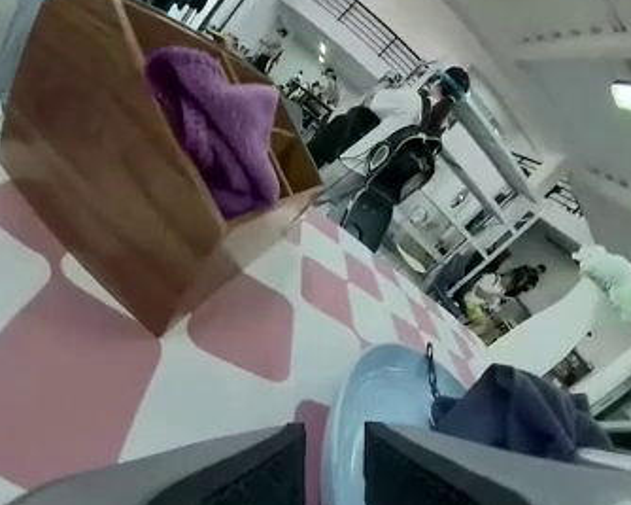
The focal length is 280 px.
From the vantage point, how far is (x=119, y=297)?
0.13 metres

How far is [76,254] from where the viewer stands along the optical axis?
4.99 inches

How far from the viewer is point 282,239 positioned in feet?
0.99

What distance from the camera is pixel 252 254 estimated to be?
200 mm

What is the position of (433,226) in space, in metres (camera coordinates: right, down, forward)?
(1.369, -0.329, 3.167)

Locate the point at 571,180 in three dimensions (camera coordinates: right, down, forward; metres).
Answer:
(3.369, -1.061, 2.957)

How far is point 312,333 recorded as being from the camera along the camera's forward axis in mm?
216

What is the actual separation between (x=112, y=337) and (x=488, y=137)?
9.925 feet

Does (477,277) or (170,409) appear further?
(477,277)

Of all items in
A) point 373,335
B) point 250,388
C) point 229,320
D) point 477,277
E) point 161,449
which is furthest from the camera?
point 477,277

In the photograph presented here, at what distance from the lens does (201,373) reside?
13.1 cm

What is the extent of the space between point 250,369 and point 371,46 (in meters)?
6.19

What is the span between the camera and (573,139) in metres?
2.51

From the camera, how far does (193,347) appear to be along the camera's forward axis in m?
0.14

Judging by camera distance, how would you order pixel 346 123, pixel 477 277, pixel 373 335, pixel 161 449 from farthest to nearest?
pixel 477 277, pixel 346 123, pixel 373 335, pixel 161 449

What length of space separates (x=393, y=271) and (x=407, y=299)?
0.08 meters

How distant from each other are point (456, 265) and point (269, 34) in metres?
5.29

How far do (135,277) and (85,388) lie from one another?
0.05 m

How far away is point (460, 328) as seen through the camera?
54.7 centimetres

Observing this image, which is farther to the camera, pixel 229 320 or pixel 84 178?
pixel 229 320

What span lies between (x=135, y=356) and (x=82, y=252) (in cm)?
6.0

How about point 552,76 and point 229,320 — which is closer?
point 229,320

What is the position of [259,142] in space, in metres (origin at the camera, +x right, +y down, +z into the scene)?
(-0.024, -0.047, 0.119)
